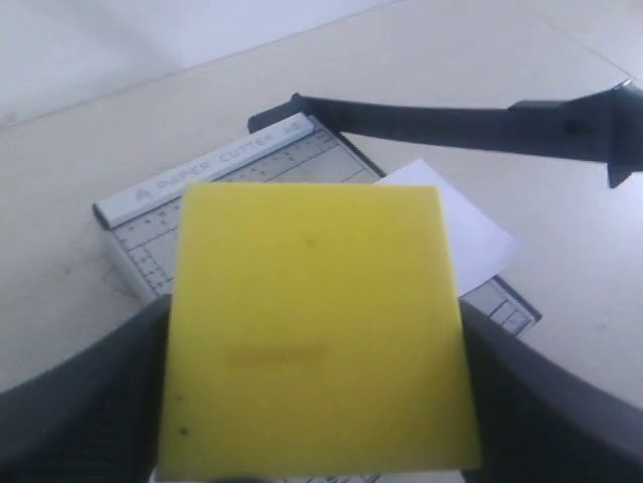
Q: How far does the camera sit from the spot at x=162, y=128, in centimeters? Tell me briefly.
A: Along the camera's viewing axis, the spot at x=162, y=128 is 40.7 cm out.
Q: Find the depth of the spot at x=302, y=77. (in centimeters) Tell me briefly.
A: The z-distance from the camera to the spot at x=302, y=77 is 47.7 cm.
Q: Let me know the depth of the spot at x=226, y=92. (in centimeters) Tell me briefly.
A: In this image, the depth of the spot at x=226, y=92 is roughly 44.7 cm.
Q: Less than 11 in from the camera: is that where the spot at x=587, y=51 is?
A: No
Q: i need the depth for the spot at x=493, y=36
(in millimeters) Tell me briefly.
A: In camera coordinates, the spot at x=493, y=36 has a depth of 580 mm.
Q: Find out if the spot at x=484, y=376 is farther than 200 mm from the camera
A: No
